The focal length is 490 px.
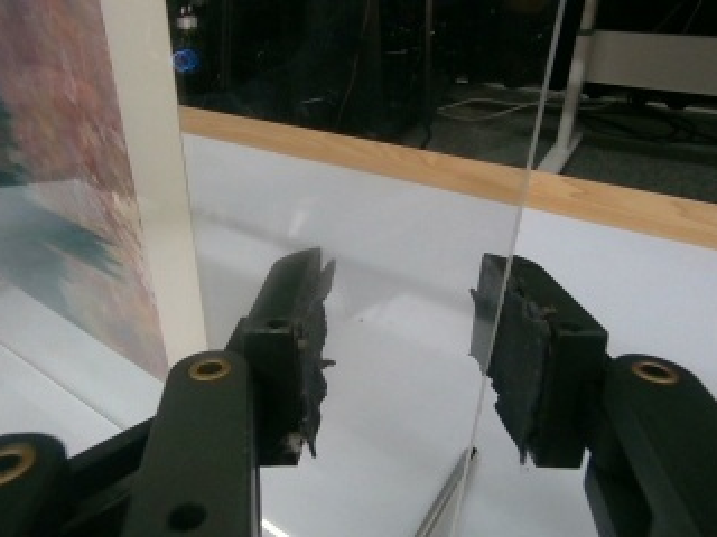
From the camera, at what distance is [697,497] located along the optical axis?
49 millimetres

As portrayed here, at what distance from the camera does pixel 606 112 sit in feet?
5.961

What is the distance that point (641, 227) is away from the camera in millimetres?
349

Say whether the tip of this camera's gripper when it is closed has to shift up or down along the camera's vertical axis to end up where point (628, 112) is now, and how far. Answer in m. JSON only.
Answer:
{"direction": "up", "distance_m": 0.591}

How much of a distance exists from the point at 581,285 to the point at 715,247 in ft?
0.403

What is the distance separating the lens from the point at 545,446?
0.077 metres

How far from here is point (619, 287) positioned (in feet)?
0.911

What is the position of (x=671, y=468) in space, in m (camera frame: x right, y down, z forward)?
(0.034, 0.022, 0.053)

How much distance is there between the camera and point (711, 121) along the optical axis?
173.1 cm

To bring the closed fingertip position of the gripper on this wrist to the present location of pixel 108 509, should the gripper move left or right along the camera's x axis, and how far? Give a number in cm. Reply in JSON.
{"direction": "left", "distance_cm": 3.8}

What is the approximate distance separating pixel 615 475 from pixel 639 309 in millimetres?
226

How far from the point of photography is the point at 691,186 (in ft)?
4.845

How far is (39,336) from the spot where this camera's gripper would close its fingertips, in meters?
0.257

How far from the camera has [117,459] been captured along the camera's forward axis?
6.4 centimetres

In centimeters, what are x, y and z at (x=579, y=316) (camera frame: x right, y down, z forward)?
(3.5, 0.8, 7.7)

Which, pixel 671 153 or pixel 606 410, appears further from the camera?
pixel 671 153

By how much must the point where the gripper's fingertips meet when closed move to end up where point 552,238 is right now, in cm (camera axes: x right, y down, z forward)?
(11.8, -2.6, 20.3)

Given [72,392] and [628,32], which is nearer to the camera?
[72,392]

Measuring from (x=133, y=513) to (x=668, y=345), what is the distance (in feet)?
0.869

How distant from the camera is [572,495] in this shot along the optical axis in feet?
0.630

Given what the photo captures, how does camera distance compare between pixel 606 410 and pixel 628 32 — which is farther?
pixel 628 32

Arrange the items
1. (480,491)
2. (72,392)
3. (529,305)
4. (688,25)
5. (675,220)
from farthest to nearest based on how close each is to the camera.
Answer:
(688,25) → (675,220) → (72,392) → (480,491) → (529,305)

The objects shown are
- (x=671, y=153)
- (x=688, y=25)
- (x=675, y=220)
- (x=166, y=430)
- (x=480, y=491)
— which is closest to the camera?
(x=166, y=430)

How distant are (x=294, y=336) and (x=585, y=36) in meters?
1.654

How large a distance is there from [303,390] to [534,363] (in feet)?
0.118

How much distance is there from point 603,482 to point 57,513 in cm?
7.1

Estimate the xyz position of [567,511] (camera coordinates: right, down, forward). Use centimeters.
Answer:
(8.1, 9.4, 18.8)
